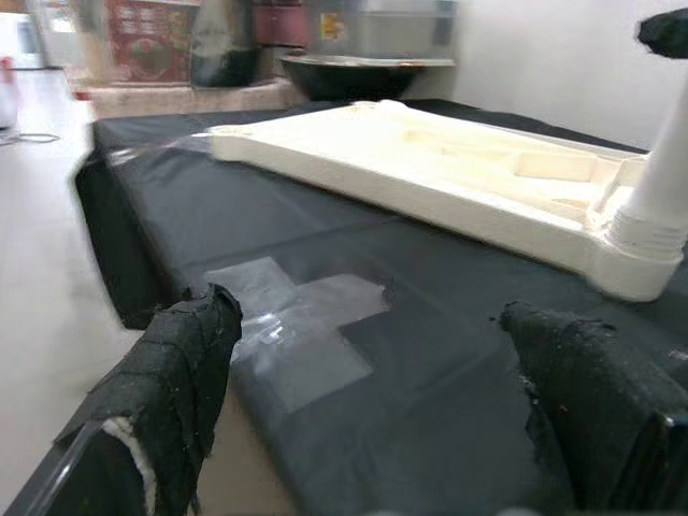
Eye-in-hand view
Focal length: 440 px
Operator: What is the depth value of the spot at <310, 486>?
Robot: 7.4 inches
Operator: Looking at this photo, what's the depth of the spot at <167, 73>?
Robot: 40.5 inches
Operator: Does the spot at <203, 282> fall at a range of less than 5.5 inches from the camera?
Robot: no
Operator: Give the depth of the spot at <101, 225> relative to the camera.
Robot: 31.6 inches
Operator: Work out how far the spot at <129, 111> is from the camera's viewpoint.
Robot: 39.4 inches
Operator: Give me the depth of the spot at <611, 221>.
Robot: 12.5 inches
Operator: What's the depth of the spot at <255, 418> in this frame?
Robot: 8.6 inches
